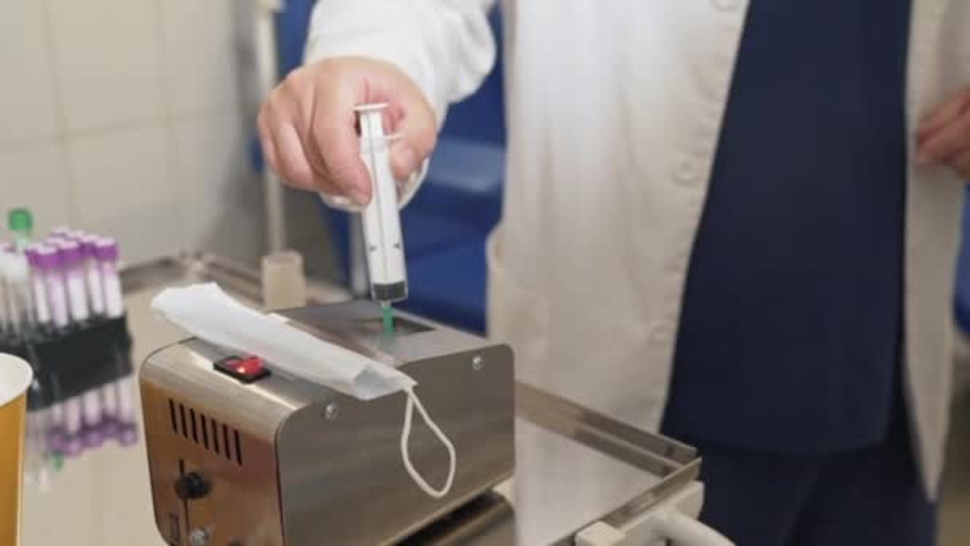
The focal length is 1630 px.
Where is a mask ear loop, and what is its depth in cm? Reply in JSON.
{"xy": [436, 433], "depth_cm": 92.1}
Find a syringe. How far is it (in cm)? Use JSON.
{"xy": [382, 214], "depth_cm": 95.8}
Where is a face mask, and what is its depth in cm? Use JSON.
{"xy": [299, 356], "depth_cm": 87.4}
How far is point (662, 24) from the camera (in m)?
1.24
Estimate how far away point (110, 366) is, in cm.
118.2
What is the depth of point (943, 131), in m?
1.18
